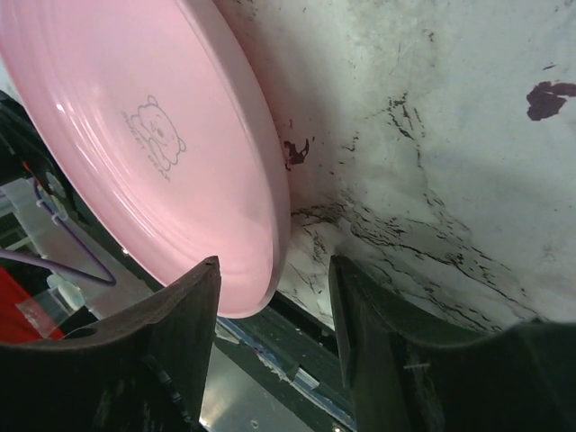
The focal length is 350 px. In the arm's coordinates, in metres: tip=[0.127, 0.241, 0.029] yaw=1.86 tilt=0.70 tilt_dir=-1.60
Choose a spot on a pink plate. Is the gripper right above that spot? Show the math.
Pink plate: at (140, 94)
Spot straight below the gripper: (302, 241)
Gap right in the image ≈ -0.087 m
Gap up in the image ≈ 0.053 m
Image right, in the arm's axes = (cos(yaw), sin(yaw)) = (cos(1.86), sin(1.86)) = (-0.285, 0.958)
Image up, in the arm's axes = (-sin(yaw), cos(yaw)) = (-0.958, -0.285)
Move = gap right × image right + gap up × image up = -0.087 × (-0.285, 0.958) + 0.053 × (-0.958, -0.285) = (-0.026, -0.098) m
Goal = tip + move = (0.127, 0.241) + (-0.026, -0.098) = (0.101, 0.143) m
Distance to move = √((-0.026)² + (-0.098)²) = 0.101 m
Lined up (within 0.02 m)? 0.101 ≥ 0.02, so no
